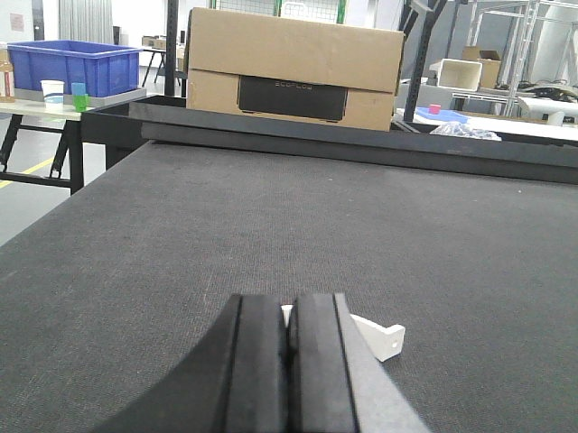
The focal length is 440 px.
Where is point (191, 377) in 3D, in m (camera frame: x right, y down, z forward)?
(-0.015, 0.031, 0.076)

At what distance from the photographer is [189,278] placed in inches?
17.72

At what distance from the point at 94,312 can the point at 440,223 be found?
19.72 inches

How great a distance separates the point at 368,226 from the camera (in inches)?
24.87

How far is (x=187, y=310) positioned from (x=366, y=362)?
338 mm

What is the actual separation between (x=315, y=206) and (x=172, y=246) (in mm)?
258

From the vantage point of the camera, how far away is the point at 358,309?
426 millimetres

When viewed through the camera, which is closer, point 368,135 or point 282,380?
point 282,380

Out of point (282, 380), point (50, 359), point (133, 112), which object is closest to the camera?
point (282, 380)

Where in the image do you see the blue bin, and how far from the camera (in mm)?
[72, 66], 1441 mm

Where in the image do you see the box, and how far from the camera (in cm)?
[298,54], 95.0 cm

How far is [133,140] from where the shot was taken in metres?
1.303

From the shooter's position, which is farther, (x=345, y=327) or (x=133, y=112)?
(x=133, y=112)

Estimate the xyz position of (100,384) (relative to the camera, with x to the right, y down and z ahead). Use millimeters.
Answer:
(-122, 129, 309)

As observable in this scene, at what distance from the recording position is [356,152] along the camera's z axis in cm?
98.3

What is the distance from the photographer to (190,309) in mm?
400

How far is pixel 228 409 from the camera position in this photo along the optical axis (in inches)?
2.81

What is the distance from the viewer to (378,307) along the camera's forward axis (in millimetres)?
435

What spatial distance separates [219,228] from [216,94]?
1.564ft
